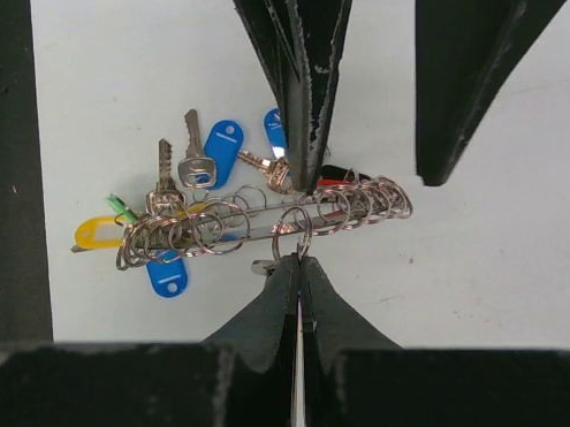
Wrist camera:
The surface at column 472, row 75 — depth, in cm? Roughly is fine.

About 11 cm

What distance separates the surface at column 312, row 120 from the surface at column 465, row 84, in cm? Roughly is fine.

About 4 cm

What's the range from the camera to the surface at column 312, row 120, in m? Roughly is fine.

About 0.12 m

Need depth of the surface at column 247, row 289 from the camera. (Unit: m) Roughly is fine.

About 0.31 m

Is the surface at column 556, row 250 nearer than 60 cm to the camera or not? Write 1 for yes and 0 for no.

1

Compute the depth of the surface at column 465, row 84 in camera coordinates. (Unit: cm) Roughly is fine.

About 12 cm

